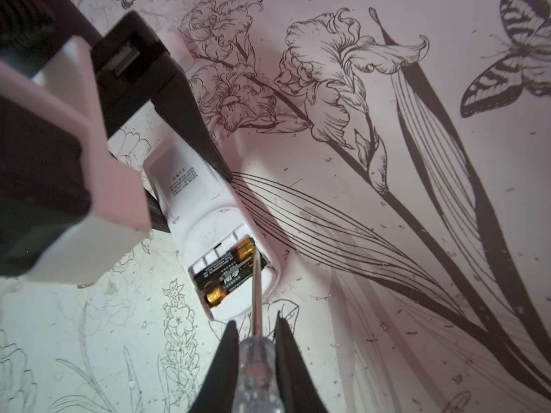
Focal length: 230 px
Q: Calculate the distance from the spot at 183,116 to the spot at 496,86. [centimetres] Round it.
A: Straight-line distance, the spot at 183,116 to the spot at 496,86: 19 centimetres.
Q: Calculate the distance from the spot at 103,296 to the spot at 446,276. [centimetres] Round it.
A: Straight-line distance, the spot at 103,296 to the spot at 446,276: 24 centimetres.
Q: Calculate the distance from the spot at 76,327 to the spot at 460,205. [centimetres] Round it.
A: Straight-line distance, the spot at 76,327 to the spot at 460,205: 29 centimetres.
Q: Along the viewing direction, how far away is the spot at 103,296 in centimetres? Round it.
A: The estimated depth of the spot at 103,296 from the camera is 19 centimetres.
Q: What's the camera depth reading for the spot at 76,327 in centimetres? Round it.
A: Along the camera's viewing axis, the spot at 76,327 is 18 centimetres out.
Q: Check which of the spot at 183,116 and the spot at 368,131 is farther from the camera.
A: Between the spot at 183,116 and the spot at 368,131, the object deeper in the scene is the spot at 368,131.
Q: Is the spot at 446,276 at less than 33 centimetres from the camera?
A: yes
